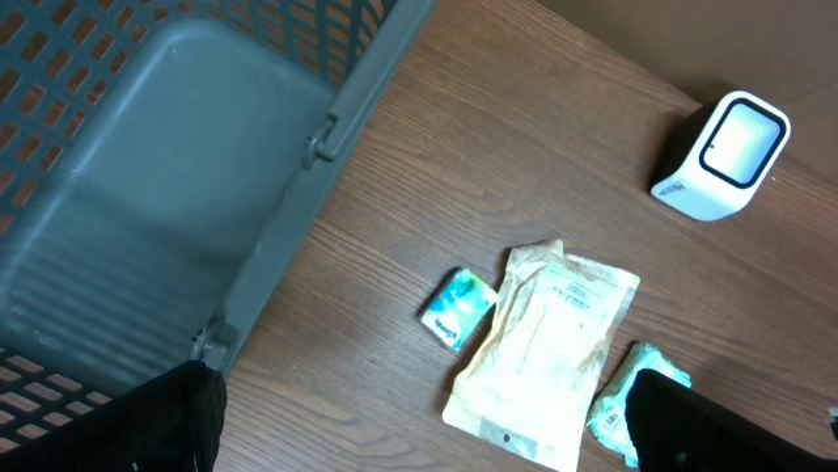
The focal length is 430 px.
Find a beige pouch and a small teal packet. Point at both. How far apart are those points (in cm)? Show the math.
Beige pouch: pixel (525, 386), depth ≈ 43.6 cm
Small teal packet: pixel (464, 300), depth ≈ 44.0 cm
Gap in the image plane ≈ 10.8 cm
Depth gap = 44.0 - 43.6 = 0.4 cm
Distance = sqrt(gap in the image plane^2 + depth gap^2) = sqrt(10.8^2 + 0.4^2) = 10.8 cm
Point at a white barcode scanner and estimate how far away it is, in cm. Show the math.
Location: (731, 137)
Edge pixels: (678, 129), (761, 181)
Span in the image = sqrt((761 - 678)^2 + (181 - 129)^2) = 98 px
Physical span ≈ 10.5 cm
Depth = focal length * physical span / span in the image = 430 * 10.5 / 98 = 46.1 cm
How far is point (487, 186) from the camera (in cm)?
49.2
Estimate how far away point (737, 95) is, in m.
0.452
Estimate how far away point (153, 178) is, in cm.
41.2
